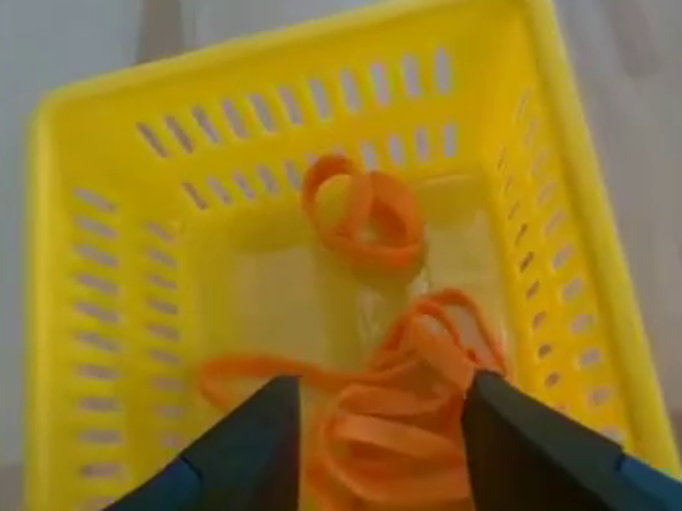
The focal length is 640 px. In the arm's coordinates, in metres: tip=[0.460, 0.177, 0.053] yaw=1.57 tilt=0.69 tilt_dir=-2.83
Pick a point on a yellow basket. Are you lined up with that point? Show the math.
Yellow basket: at (105, 291)
Going straight down, the gripper lands at: (420, 422)
Gap right in the image ≈ -0.069 m
Gap up in the image ≈ 0.029 m
Image right, in the arm's axes = (cos(yaw), sin(yaw)) = (cos(1.57), sin(1.57)) = (0.001, 1.000)
Image up, in the arm's axes = (-sin(yaw), cos(yaw)) = (-1.000, 0.001)
Move = gap right × image right + gap up × image up = -0.069 × (0.001, 1.000) + 0.029 × (-1.000, 0.001) = (-0.029, -0.069) m
Goal = tip + move = (0.460, 0.177) + (-0.029, -0.069) = (0.431, 0.108) m
Distance to move = √((-0.029)² + (-0.069)²) = 0.075 m
Lined up (within 0.02 m)? 0.075 ≥ 0.02, so no
